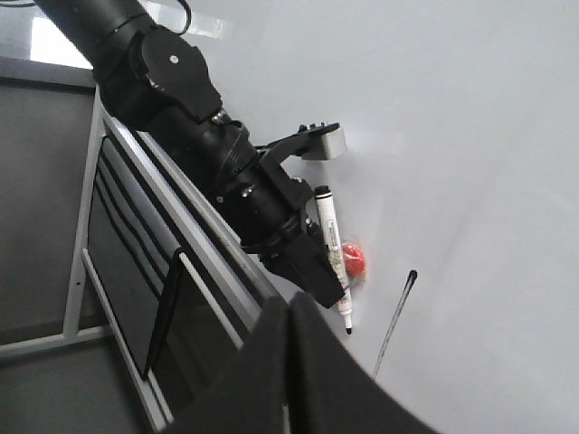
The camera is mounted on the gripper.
1. What's the z-distance of the spot at pixel (35, 292) from the camera? Round it.
114 cm.
2. Depth of the spot at pixel (208, 182) from the viewer? Round it.
34 cm.
3. How much distance separates the camera from the spot at pixel (329, 199)? Round it.
36 cm.
